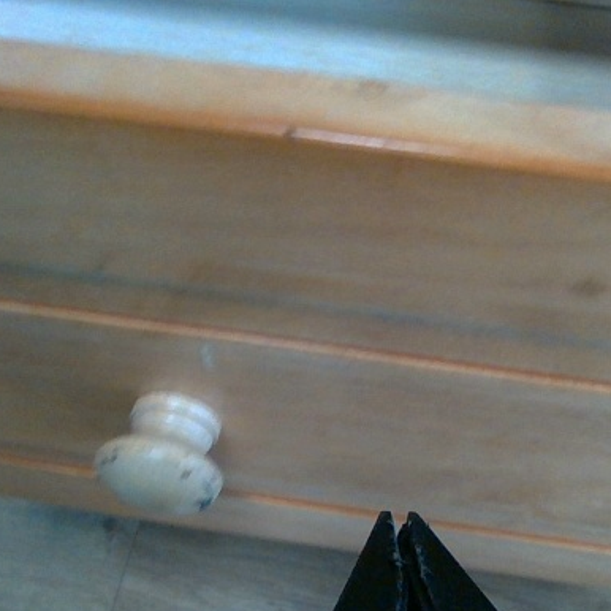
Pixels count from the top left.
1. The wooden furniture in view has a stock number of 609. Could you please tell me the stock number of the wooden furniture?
The stock number of the wooden furniture is 609.
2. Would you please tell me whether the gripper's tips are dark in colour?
Yes, the gripper's tips are dark.
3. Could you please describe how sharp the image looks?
Somewhat blurry and grainy
4. Does the end effector need a leftward or rightward shift to align with the knob at (162, 455)?
Left
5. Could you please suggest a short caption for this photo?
Wooden drawer with a round knob
6. Project the fingertip-to-knob at (162, 455) vector onto the approach axis: how long is it? I need it in cm.
2.1 cm
